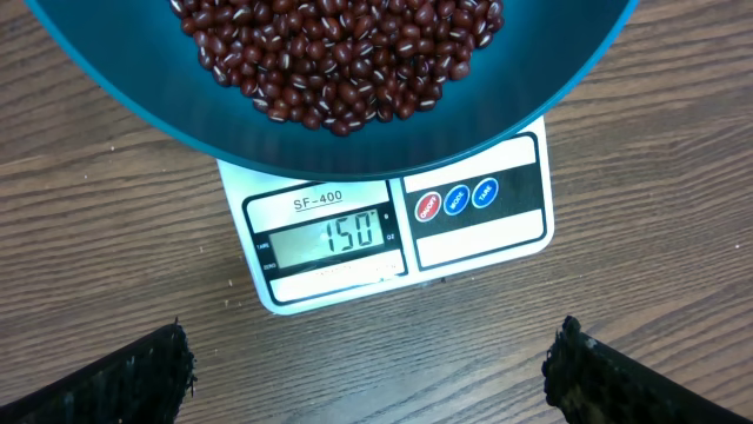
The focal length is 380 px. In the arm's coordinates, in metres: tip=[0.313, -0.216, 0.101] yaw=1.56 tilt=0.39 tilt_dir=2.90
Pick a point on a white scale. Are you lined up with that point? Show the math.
White scale: pixel (346, 240)
Spot straight below the gripper: (359, 266)
Gap right in the picture ≈ -0.006 m
Gap up in the picture ≈ 0.013 m
Picture right, in the arm's axes = (cos(yaw), sin(yaw)) = (cos(1.56), sin(1.56)) = (0.011, 1.000)
Picture up, in the arm's axes = (-sin(yaw), cos(yaw)) = (-1.000, 0.011)
Move = gap right · picture right + gap up · picture up = -0.006 · (0.011, 1.000) + 0.013 · (-1.000, 0.011) = (-0.013, -0.006) m
Target = tip + move = (0.313, -0.216) + (-0.013, -0.006) = (0.300, -0.222) m
Distance to move = √((-0.013)² + (-0.006)²) = 0.014 m
Lined up (within 0.02 m)? 0.014 < 0.02, so yes
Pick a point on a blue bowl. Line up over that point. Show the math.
Blue bowl: pixel (121, 35)
Spot straight below the gripper: (359, 266)
Gap right in the picture ≈ -0.071 m
Gap up in the picture ≈ 0.082 m
Picture right, in the arm's axes = (cos(yaw), sin(yaw)) = (cos(1.56), sin(1.56)) = (0.011, 1.000)
Picture up, in the arm's axes = (-sin(yaw), cos(yaw)) = (-1.000, 0.011)
Move = gap right · picture right + gap up · picture up = -0.071 · (0.011, 1.000) + 0.082 · (-1.000, 0.011) = (-0.083, -0.070) m
Target = tip + move = (0.313, -0.216) + (-0.083, -0.070) = (0.230, -0.286) m
Distance to move = √((-0.083)² + (-0.070)²) = 0.109 m
Lined up before the move (within 0.02 m)? 0.109 ≥ 0.02, so no
